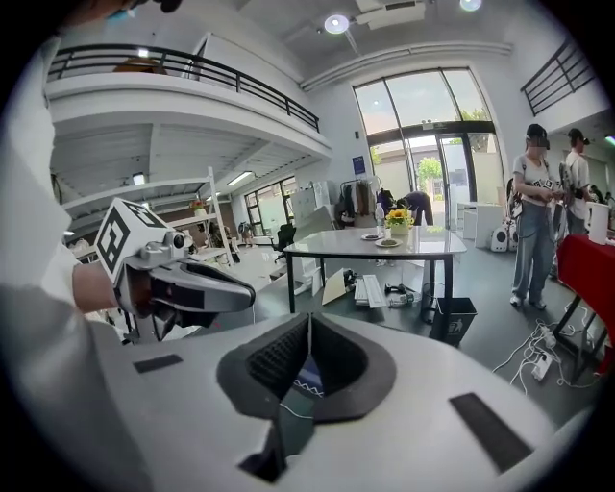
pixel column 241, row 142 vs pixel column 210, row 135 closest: pixel column 210, row 135
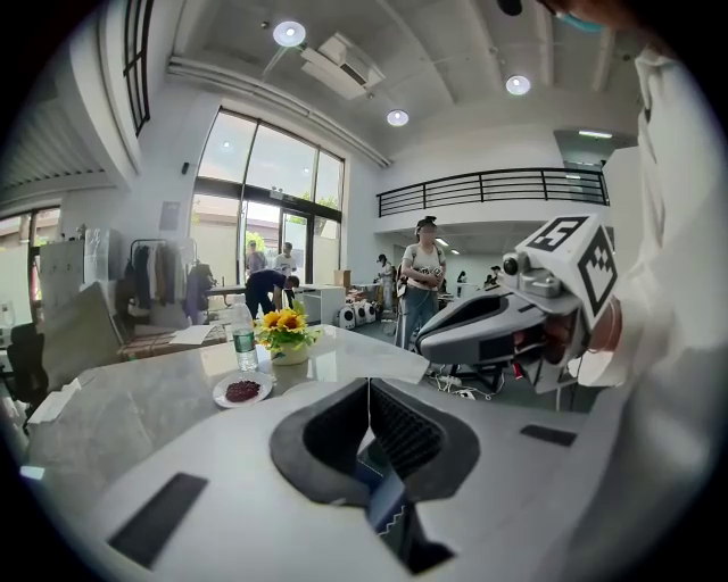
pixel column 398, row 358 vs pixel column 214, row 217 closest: pixel column 398, row 358
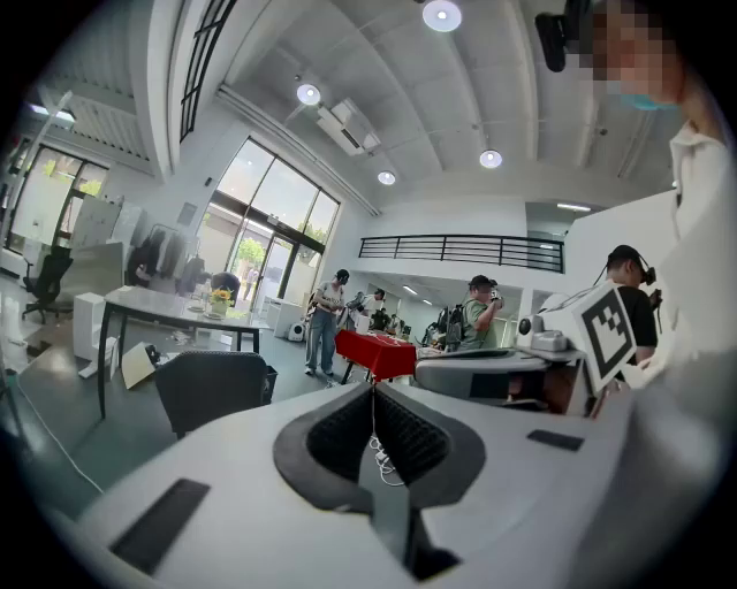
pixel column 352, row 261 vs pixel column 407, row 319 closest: pixel column 352, row 261
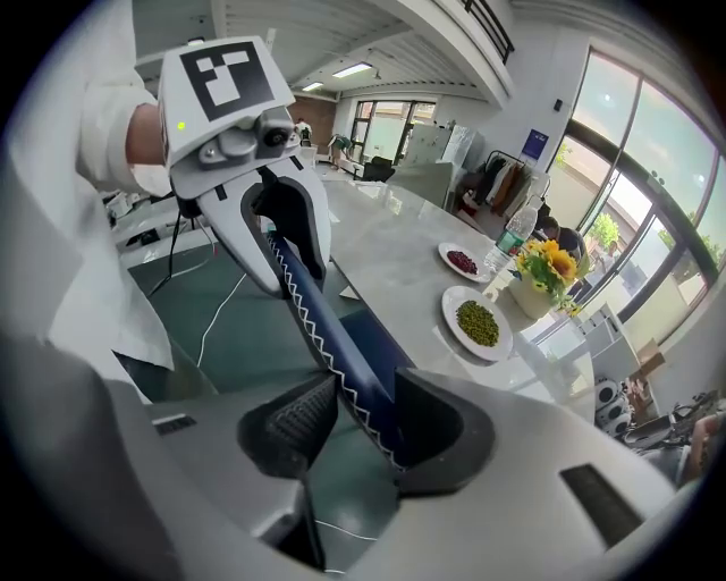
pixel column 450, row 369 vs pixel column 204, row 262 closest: pixel column 450, row 369
